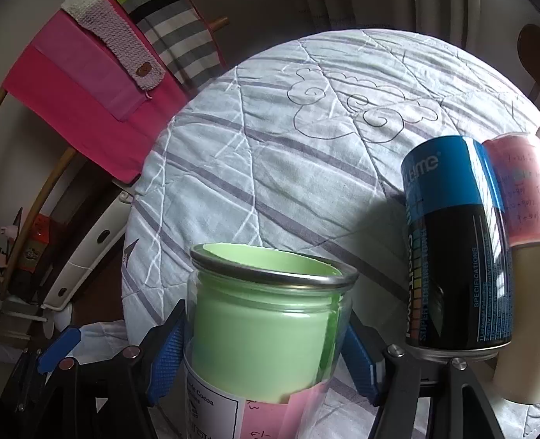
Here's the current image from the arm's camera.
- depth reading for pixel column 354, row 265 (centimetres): 14.5
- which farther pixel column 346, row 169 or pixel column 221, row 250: pixel column 346, row 169
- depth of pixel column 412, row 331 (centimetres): 9.3
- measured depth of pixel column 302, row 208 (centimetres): 17.2
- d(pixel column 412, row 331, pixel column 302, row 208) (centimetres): 11.0
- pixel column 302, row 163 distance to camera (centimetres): 18.7
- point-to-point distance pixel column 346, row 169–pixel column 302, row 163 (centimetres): 3.5
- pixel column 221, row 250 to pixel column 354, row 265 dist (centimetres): 8.7
